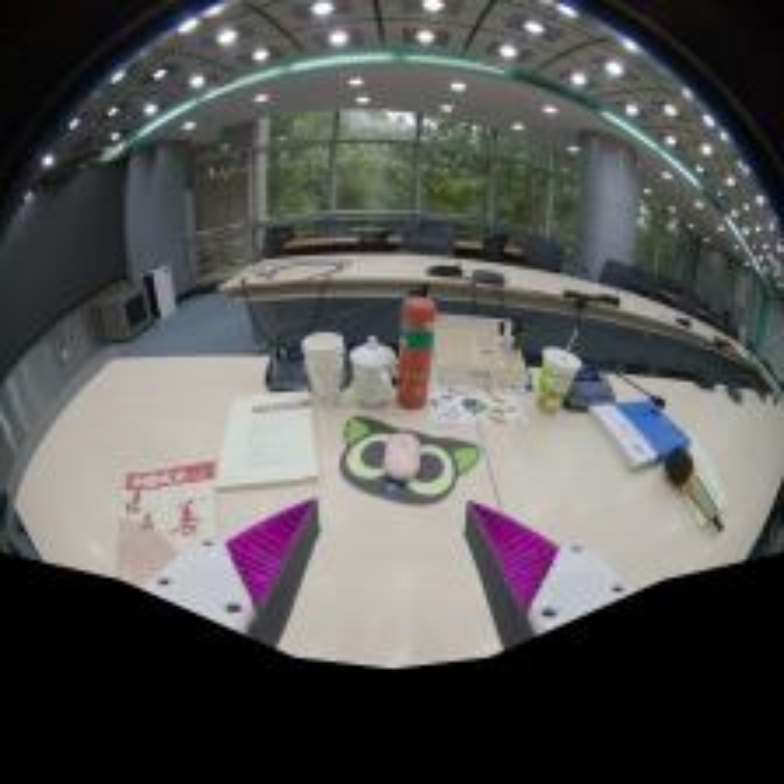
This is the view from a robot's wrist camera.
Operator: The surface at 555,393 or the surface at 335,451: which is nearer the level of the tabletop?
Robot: the surface at 335,451
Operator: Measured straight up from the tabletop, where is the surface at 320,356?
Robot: around 12.2 centimeters
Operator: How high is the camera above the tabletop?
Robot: around 38.6 centimeters
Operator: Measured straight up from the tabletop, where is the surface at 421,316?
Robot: around 19.9 centimeters
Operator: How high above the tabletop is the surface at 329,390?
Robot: around 4.3 centimeters
